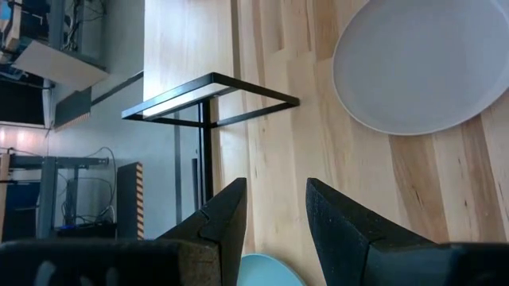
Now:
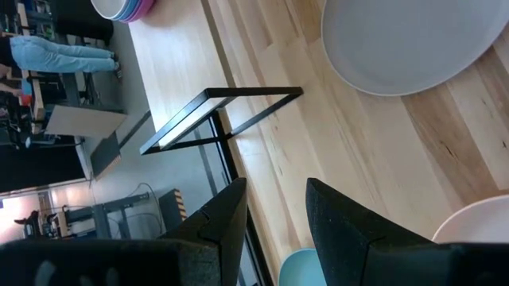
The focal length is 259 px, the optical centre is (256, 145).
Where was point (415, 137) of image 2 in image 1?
[391, 176]
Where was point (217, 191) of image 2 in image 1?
[181, 176]
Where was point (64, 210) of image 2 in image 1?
[9, 152]
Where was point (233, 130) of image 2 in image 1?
[219, 121]
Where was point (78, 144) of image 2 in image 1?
[46, 89]
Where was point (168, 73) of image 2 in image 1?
[173, 45]
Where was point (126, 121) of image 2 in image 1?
[106, 80]
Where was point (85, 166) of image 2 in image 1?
[47, 113]
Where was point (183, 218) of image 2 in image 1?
[138, 194]
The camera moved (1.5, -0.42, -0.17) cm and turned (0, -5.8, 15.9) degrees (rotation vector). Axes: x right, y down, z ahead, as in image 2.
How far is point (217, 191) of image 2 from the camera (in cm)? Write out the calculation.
Same point in image 1: (181, 176)
Lens distortion: small
With the camera's turn undone = (181, 176) rotated by (0, 5.8, -15.9) degrees = (219, 191)
Disparity in x = 219 - 217 = 2 px, too small to triangulate
Estimated depth ≈ 205.6 cm
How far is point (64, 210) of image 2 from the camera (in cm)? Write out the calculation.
Same point in image 1: (9, 152)
Lens distortion: small
With the camera's turn undone = (9, 152) rotated by (0, 5.8, -15.9) degrees = (65, 210)
Disparity in x = 65 - 64 = 1 px, too small to triangulate
Estimated depth ≈ 262.4 cm
